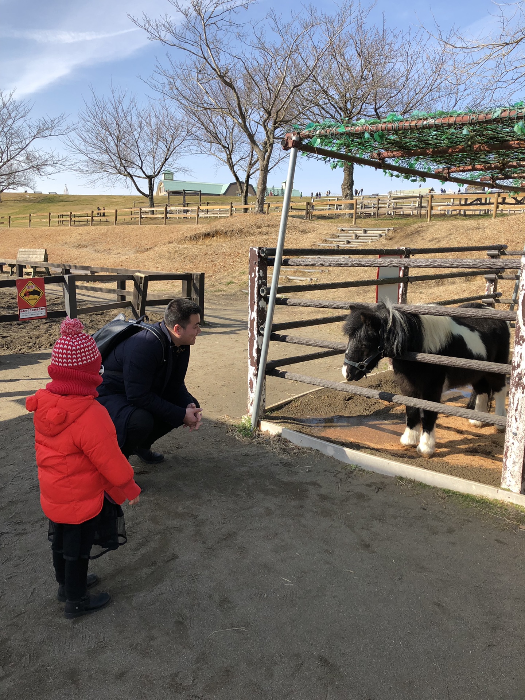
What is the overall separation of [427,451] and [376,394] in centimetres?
70

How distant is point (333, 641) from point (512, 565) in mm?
1195

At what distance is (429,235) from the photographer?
19031 mm

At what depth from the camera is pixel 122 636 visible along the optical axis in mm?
2168

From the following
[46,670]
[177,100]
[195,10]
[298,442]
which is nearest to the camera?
[46,670]

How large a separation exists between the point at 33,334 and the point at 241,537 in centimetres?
690

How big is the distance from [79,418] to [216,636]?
3.72 feet

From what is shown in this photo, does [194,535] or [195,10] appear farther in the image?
[195,10]

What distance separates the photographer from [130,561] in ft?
8.87

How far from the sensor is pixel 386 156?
4.80 m

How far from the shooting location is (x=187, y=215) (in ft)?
105

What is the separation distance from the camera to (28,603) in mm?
2373

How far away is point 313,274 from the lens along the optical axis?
1652cm

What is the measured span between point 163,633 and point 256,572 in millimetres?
602

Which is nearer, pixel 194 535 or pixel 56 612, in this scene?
pixel 56 612

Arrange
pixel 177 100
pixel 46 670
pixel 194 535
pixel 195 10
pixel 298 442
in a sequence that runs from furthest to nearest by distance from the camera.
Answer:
pixel 177 100 → pixel 195 10 → pixel 298 442 → pixel 194 535 → pixel 46 670

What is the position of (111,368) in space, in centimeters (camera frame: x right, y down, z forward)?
(-104, 13, 340)

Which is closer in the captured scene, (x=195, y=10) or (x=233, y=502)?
(x=233, y=502)

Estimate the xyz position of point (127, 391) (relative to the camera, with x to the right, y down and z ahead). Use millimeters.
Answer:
(-889, 271, 3260)

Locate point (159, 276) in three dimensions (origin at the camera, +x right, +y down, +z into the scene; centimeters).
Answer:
(-185, -132, 889)

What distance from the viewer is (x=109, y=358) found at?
3396 millimetres

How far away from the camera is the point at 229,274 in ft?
57.6

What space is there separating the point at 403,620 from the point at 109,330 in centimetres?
249
